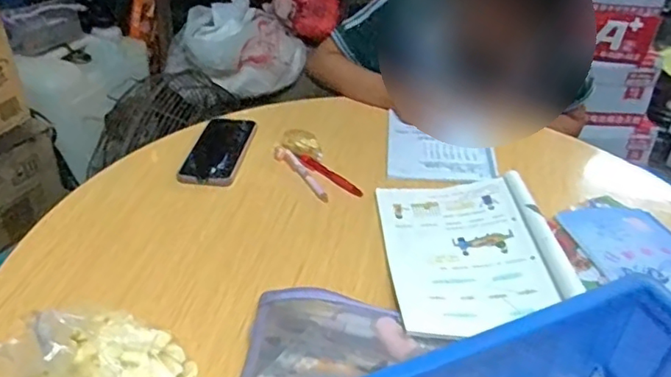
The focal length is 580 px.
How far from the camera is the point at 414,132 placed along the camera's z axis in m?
0.942

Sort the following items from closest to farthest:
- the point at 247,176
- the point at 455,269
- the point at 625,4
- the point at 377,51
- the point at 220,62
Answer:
the point at 455,269
the point at 247,176
the point at 377,51
the point at 220,62
the point at 625,4

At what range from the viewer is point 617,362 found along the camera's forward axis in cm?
53.9

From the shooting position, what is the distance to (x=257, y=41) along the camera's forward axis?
1.435 metres

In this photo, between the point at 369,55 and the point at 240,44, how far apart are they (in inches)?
20.06

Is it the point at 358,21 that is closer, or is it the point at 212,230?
the point at 212,230

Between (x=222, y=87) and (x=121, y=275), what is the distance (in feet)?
2.826

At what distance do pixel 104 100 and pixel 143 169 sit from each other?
0.645 m

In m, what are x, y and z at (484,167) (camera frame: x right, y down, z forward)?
(0.221, -0.031, 0.859)

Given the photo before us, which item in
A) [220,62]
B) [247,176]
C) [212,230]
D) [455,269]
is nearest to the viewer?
[455,269]

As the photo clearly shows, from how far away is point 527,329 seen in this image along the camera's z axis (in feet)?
1.523

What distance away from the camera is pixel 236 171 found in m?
0.843

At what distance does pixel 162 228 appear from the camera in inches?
29.57

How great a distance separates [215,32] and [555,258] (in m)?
1.071

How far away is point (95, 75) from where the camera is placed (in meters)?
1.403

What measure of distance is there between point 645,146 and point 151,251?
1.620 m

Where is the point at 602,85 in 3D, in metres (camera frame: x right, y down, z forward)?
(0.785, -0.304, 1.704)

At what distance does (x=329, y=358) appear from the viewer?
21.55 inches

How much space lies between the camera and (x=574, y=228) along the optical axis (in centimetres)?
71.4

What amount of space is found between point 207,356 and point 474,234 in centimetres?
34.9

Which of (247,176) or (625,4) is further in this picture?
(625,4)

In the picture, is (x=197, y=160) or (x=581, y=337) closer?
(x=581, y=337)

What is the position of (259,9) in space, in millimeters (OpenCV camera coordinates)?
(-204, -478, 1555)
